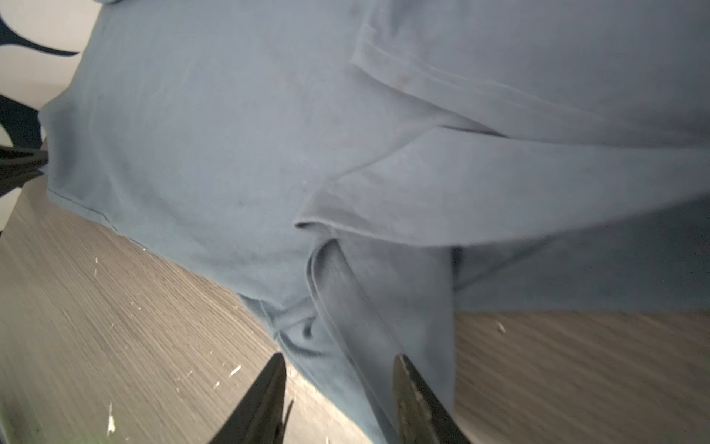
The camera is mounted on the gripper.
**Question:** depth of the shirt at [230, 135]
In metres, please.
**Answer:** About 0.192 m.

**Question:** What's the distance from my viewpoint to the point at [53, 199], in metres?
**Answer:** About 0.282 m.

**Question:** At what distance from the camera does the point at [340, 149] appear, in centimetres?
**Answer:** About 15.5 cm.

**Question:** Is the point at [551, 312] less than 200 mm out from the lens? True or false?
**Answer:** True.

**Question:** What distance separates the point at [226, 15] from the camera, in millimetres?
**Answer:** About 220 mm.

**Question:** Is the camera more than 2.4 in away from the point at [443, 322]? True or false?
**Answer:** True.

